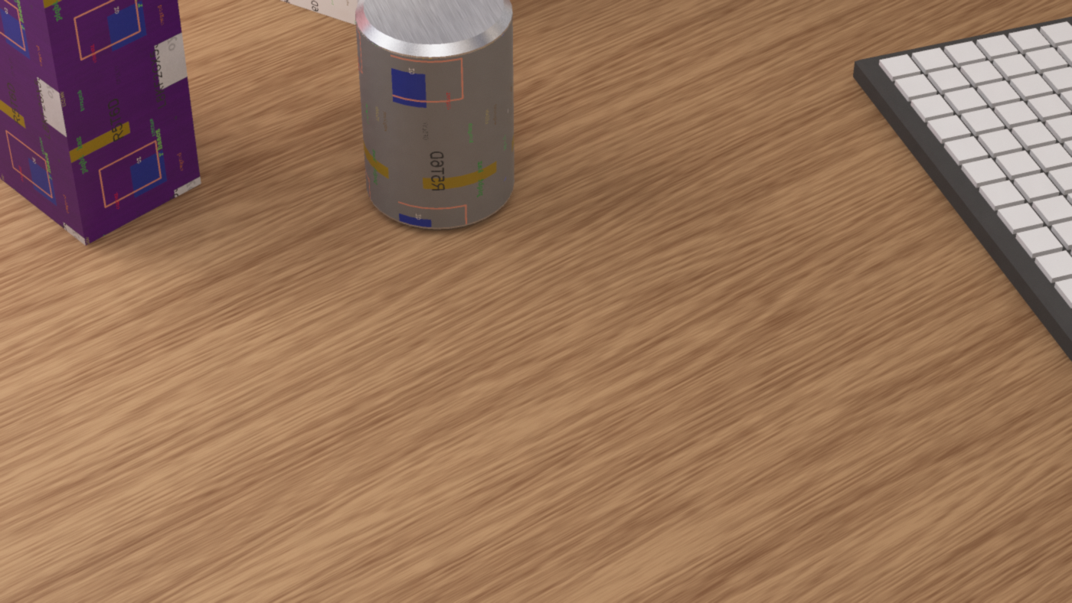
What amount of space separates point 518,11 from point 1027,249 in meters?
0.332

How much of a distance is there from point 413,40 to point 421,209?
0.094 metres

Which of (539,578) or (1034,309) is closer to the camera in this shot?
(539,578)

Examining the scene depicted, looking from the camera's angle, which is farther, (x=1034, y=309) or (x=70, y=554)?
(x=1034, y=309)

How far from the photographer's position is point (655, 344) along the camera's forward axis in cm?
103.6

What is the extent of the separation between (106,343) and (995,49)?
1.610ft

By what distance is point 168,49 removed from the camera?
1.065 meters

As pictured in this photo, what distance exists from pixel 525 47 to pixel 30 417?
363mm

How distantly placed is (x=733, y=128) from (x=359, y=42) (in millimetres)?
218

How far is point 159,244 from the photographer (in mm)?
1091

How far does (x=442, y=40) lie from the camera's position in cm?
103.0

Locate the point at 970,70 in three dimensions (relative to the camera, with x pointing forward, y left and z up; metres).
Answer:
(1.172, -0.227, 0.121)

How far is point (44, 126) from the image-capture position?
105.9cm

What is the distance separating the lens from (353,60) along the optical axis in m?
1.208

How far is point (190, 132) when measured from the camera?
43.43 inches

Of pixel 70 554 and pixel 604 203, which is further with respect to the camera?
pixel 604 203

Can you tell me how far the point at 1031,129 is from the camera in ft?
3.715

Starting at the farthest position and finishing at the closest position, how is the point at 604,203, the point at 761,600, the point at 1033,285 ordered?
the point at 604,203 > the point at 1033,285 > the point at 761,600

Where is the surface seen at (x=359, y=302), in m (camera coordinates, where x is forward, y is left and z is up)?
(1.059, 0.083, -0.001)

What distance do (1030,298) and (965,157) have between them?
3.84 inches

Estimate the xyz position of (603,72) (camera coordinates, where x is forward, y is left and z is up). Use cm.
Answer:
(120.0, -3.6, 12.3)

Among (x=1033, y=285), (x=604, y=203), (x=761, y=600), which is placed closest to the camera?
(x=761, y=600)

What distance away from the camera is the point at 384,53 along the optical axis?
1.034 metres
